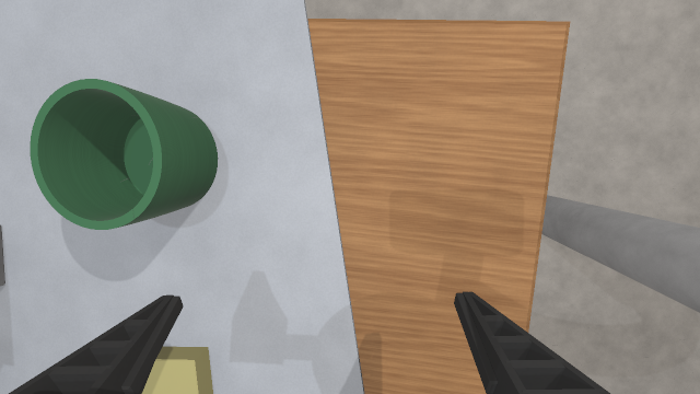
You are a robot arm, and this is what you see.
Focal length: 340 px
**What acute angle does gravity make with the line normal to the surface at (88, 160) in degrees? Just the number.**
87

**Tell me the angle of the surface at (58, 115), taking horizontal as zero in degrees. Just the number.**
89

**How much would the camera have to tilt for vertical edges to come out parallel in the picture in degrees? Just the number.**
80

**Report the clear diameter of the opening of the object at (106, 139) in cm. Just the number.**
4.4

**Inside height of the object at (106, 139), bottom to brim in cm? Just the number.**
3.4

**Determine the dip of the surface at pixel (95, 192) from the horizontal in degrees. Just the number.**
87

